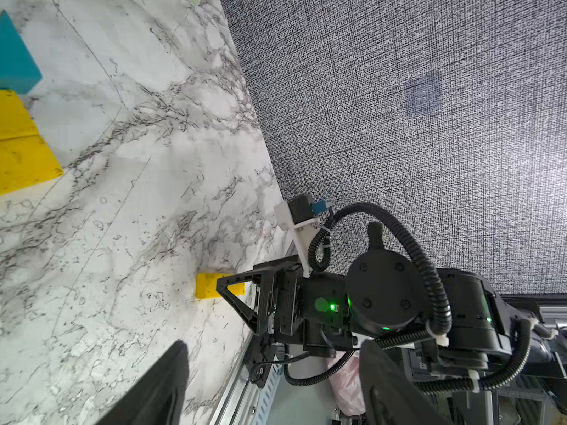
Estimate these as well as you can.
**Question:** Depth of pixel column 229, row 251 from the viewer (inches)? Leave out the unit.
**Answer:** 14.7

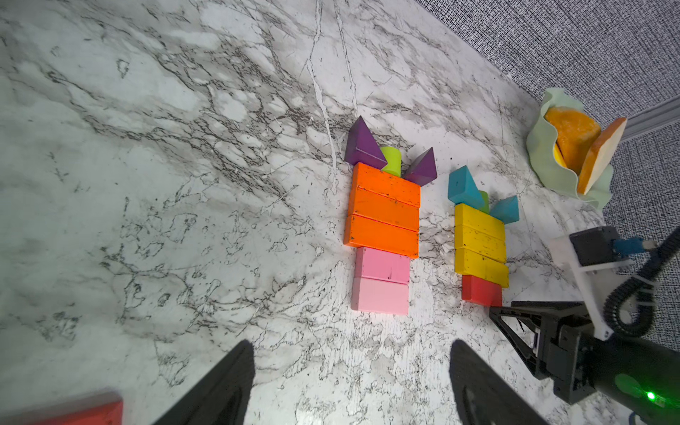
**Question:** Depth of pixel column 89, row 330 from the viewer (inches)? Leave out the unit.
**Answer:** 6.0

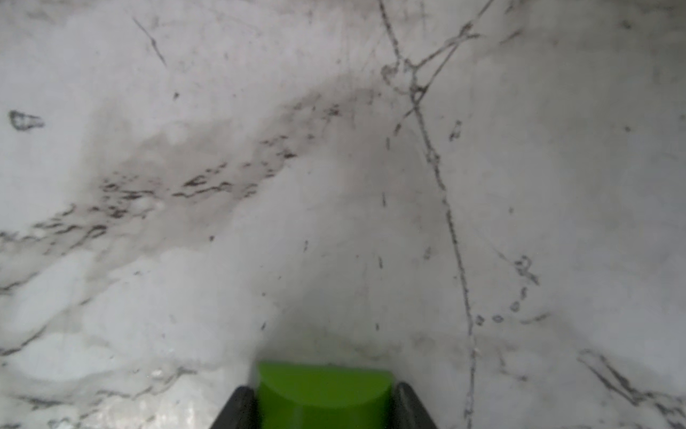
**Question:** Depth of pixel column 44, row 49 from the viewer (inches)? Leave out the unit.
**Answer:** 3.4

